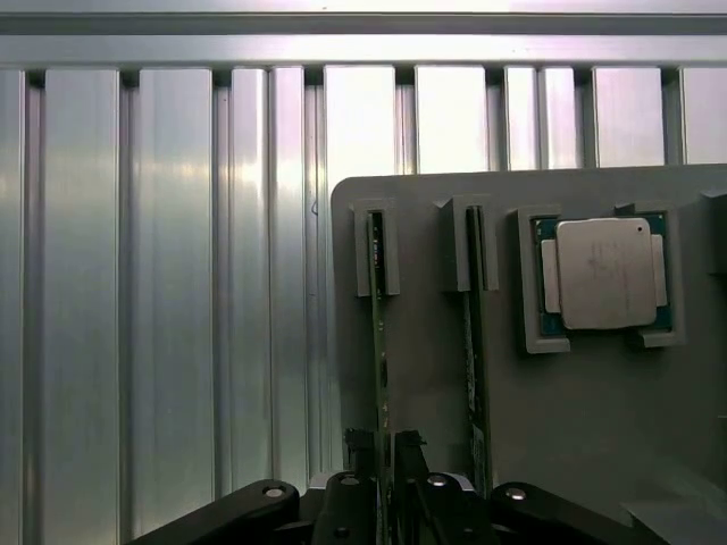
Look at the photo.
Q: Which horizontal direction does the memory stick near (382, 329) take toward the square silver processor chip near (602, 273) in this image, right or left?
[1] left
[2] right
A: 2
Q: pick one, left or right: which side of the memory stick near (382, 329) is the holder near (591, 420) on in the picture?
[1] left
[2] right
A: 2
Q: Looking at the gripper camera image, is the square silver processor chip near (602, 273) narrower than 0.05 metres?
[1] Yes
[2] No
A: 1
